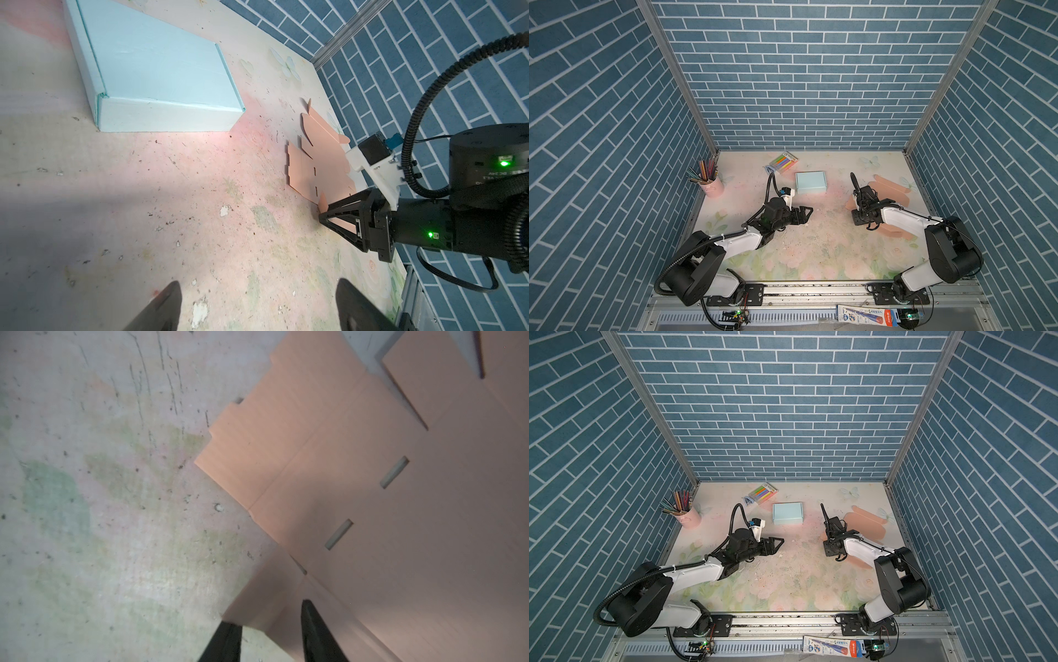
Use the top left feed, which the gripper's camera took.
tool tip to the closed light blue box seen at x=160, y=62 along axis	15.4 centimetres
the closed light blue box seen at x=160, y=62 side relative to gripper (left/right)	left
